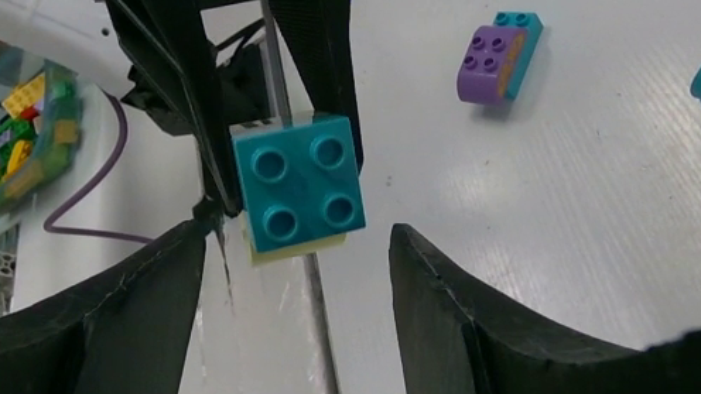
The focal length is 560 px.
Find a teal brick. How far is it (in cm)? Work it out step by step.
Location: (300, 180)
Endpoints: (288, 126), (311, 252)
Span in the image = √((311 - 288)² + (252 - 126)²) = 128 px
Actual span ≈ 3.6 cm
Depth = focal length × actual span / span in the image = 560 × 3.6 / 128 = 15.8 cm
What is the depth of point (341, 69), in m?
0.159
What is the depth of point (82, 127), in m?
0.809
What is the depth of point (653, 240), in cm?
32.7
